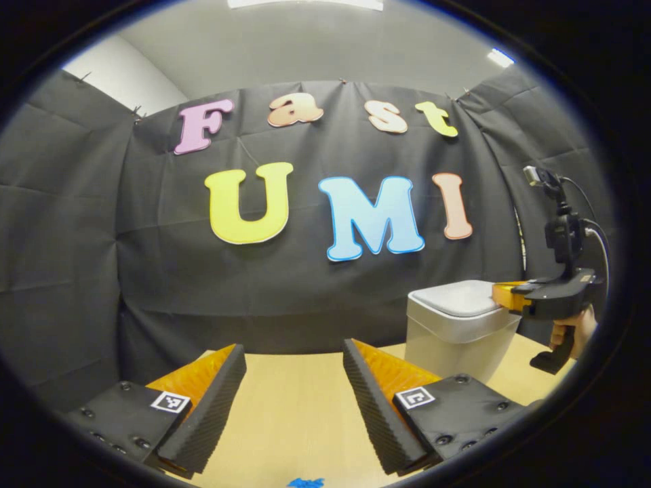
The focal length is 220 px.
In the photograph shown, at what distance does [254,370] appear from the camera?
22.88 inches

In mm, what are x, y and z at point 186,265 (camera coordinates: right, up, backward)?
(-517, -90, -686)

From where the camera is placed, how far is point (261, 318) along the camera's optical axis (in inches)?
27.99

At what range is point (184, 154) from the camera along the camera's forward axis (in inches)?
28.26

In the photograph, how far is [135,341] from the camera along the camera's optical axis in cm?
61.9

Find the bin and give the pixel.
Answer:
(455, 338)

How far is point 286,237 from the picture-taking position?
0.726m

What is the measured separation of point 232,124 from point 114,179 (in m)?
0.664

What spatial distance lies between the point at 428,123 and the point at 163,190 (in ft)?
4.112

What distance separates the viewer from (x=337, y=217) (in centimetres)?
73.2

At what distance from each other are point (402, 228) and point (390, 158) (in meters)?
0.310

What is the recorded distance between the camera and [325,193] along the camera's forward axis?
2.464ft

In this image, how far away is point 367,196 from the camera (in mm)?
756

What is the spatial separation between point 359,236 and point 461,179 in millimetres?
592

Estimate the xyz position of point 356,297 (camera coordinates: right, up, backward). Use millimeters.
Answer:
(111, -207, -721)

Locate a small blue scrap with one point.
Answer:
[305,482]
